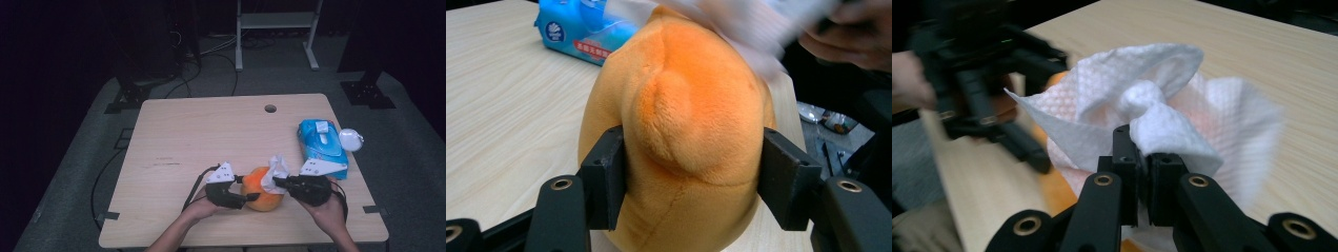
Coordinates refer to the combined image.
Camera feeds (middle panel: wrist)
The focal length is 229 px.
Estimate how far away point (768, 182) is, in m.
0.085
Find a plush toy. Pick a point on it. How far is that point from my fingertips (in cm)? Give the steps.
Where the fingertips would meet: pixel (688, 141), depth ≈ 11.4 cm
Plush toy: pixel (688, 121), depth ≈ 7.4 cm
Ahead = object depth − fingertip depth = 7.4 − 11.4 = -4.0 cm
Right of the fingertips ≈ -0.3 cm
Down from the fingertips ≈ -0.9 cm
Straight-line distance = √(ahead² + right² + down²) = √((-4.0)² + (-0.3)² + (-0.9)²) = 4.1 cm
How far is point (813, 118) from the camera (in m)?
1.462
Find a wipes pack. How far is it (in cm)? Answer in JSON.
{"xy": [578, 28], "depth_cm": 30.3}
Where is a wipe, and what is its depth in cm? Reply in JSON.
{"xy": [756, 31], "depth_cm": 11.0}
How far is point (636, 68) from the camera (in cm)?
8.7
